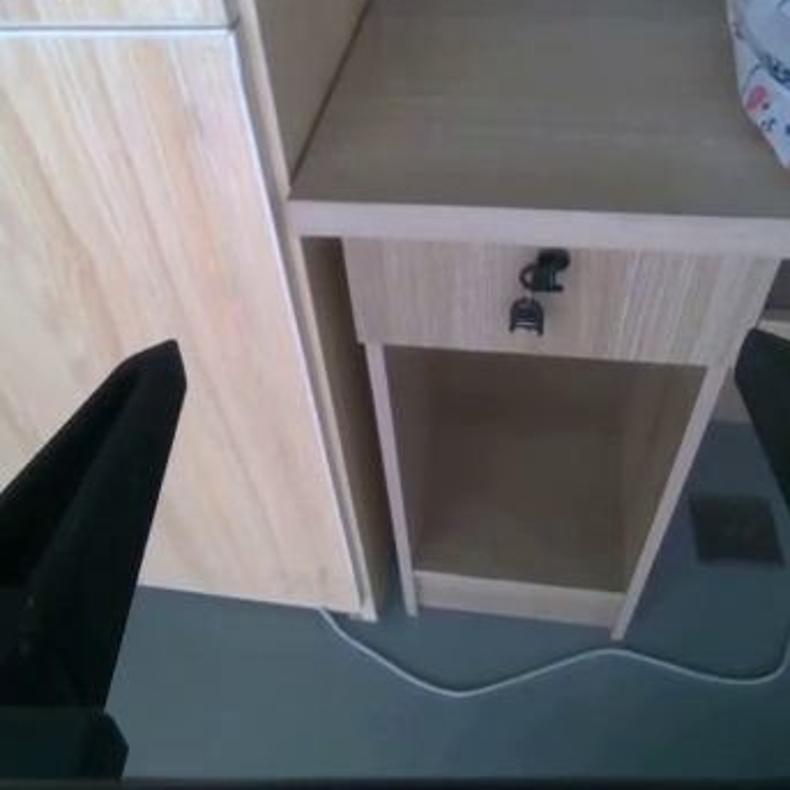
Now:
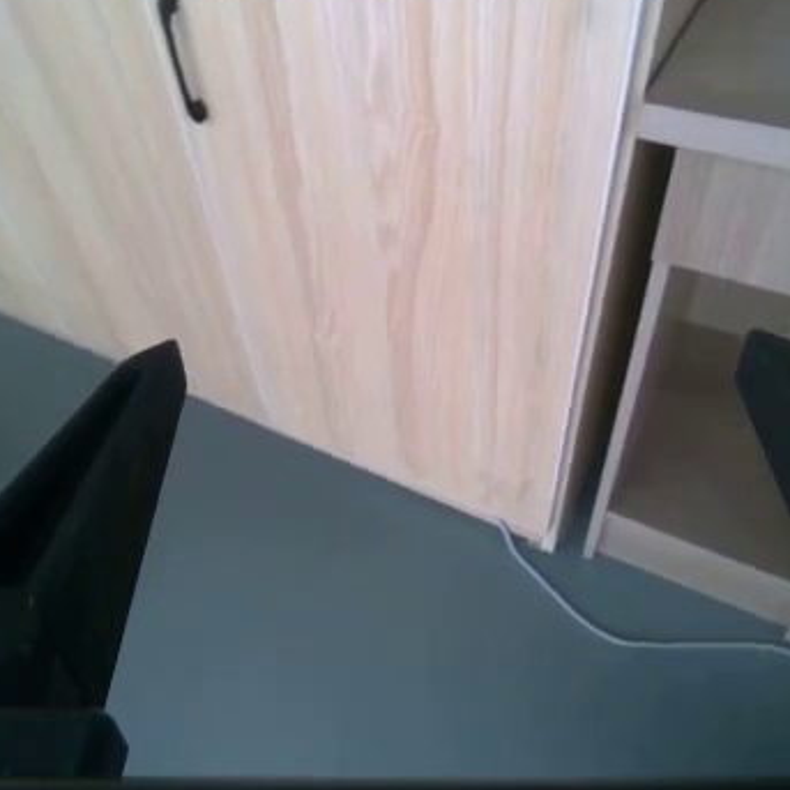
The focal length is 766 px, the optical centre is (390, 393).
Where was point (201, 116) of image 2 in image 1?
out of view
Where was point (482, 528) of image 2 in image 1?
[300, 615]
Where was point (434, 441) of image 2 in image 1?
[216, 550]
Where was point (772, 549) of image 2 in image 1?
[576, 562]
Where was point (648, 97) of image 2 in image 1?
[293, 194]
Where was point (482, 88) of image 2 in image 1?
[118, 211]
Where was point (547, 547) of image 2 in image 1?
[369, 616]
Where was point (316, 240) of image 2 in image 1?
[9, 386]
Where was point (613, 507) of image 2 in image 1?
[419, 566]
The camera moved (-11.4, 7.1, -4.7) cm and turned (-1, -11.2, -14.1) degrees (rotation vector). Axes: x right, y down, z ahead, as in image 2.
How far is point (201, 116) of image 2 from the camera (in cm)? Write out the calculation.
Same point in image 1: out of view, so can't triangulate
Depth ≈ 71.6 cm
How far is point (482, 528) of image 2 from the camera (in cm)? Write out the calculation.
Same point in image 1: (300, 615)
Lens distortion: small
Without the rotation = (300, 615) rotated by (1, 11.2, 14.1) degrees = (400, 589)
Disparity in x = 400 - 482 = -82 px
Pixels from centre = 400 - 390 = 10 px
Depth = (focal length * move right - pixels from centre * move ahead) / disparity = (766 * (-11.4) - 10 * (-4.7)) / (-82) = (-8732.4 - (-47)) / (-82) = -8685.4 / (-82) = 105.9 cm
